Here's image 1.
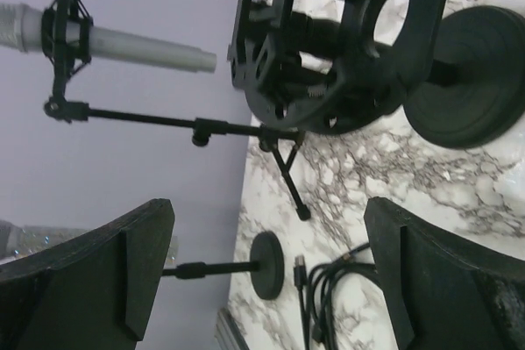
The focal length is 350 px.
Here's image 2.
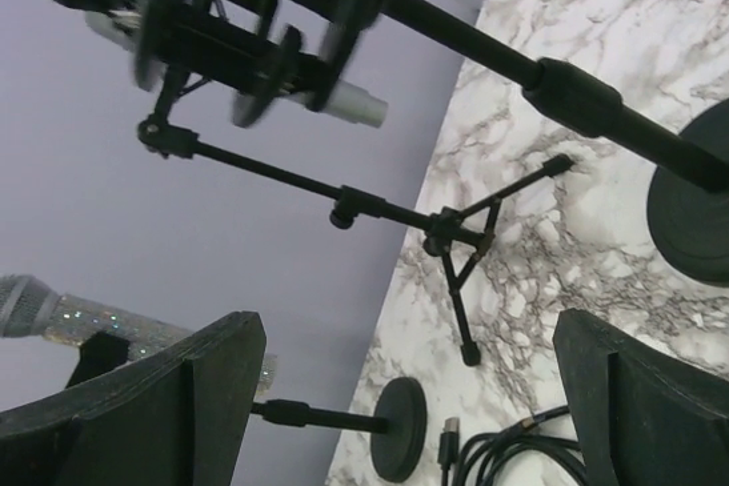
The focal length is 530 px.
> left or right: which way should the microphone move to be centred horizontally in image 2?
right
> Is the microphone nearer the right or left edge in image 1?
left
